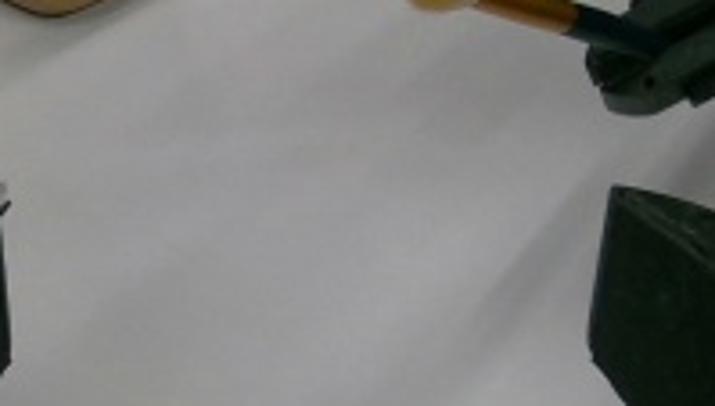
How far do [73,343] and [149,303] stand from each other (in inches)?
0.98

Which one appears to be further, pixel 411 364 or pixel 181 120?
pixel 181 120

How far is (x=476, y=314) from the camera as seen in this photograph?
0.253m

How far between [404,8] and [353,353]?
0.566 ft

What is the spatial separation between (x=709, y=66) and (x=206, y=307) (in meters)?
0.149

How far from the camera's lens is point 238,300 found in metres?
0.233

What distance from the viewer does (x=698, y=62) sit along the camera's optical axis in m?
0.216

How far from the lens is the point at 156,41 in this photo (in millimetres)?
295

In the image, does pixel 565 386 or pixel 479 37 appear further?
pixel 479 37

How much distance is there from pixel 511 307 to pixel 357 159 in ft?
0.237

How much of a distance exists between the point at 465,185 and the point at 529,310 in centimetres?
5.2

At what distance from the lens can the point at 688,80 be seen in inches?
8.63

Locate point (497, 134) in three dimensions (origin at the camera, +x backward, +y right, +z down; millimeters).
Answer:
(-309, 51, -26)

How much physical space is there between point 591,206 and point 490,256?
50 millimetres

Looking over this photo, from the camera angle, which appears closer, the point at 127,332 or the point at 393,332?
the point at 127,332

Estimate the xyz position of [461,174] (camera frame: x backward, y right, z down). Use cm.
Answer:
(-29.0, 3.6, -1.0)

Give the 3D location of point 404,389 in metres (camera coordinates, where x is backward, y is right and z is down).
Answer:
(-0.229, 0.012, 0.053)

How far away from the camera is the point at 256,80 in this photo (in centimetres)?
29.4

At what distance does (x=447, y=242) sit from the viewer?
0.268 meters

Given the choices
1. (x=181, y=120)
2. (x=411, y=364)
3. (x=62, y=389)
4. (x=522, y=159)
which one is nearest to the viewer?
(x=62, y=389)

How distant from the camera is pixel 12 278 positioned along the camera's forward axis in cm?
21.6

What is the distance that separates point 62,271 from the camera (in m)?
0.222

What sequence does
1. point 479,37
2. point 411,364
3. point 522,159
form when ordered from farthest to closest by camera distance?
1. point 479,37
2. point 522,159
3. point 411,364
